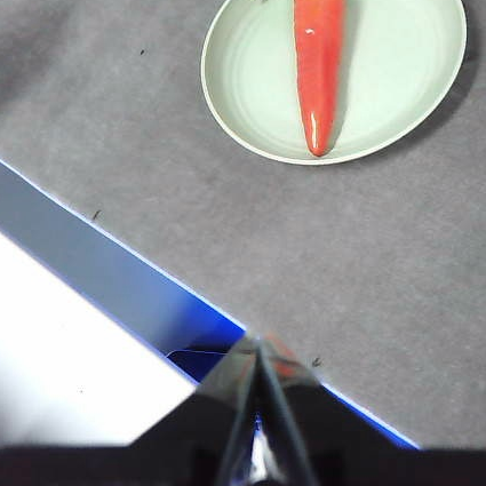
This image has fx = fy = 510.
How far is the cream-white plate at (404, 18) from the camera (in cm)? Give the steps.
Physical span ≈ 19.6 cm
Opposite edges: (201, 69), (457, 69)
Span in pixels = 457 − 201 = 256 px
Depth = focal length × physical span ÷ span in pixels = 510 × 19.6 ÷ 256 = 39.0 cm
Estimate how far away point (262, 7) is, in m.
0.444
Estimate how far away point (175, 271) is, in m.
0.394
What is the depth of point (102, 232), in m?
0.421
